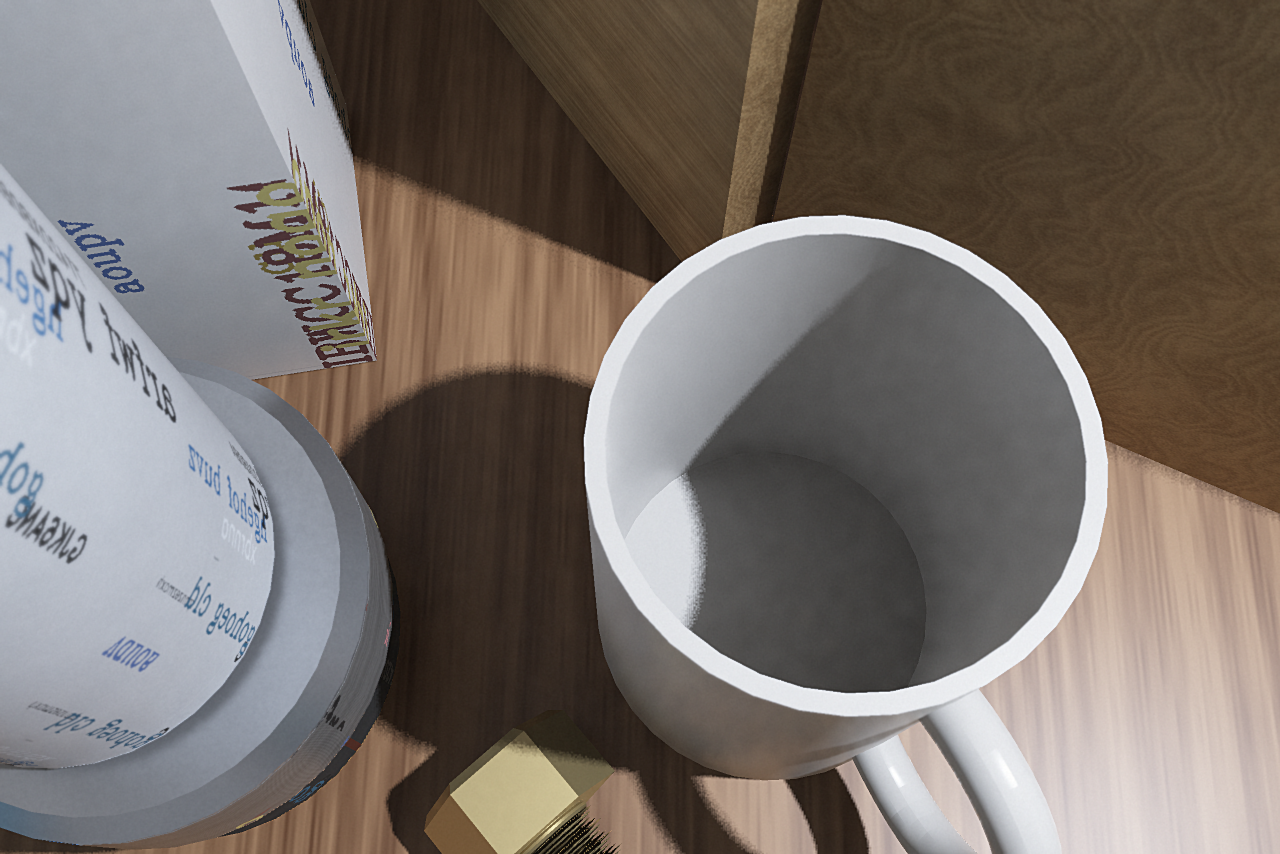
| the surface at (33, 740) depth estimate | 7.5 in |
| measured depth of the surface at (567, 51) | 12.2 in |
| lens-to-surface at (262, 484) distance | 9.3 in |
